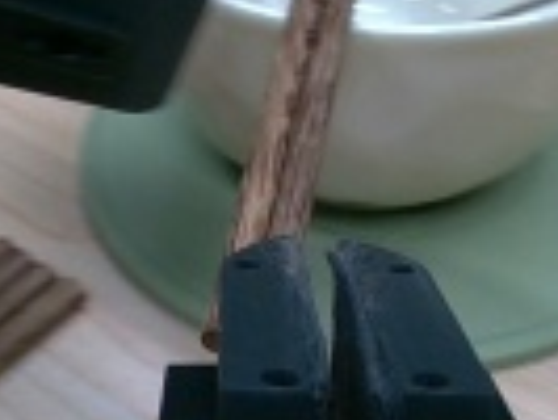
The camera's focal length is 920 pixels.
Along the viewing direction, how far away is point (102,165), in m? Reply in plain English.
Along the camera's viewing axis, point (102,165) is 0.244 m out.
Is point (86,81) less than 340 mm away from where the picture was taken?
yes
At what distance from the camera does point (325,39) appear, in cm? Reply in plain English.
The distance between the lens and point (325,39) is 14.9 cm.
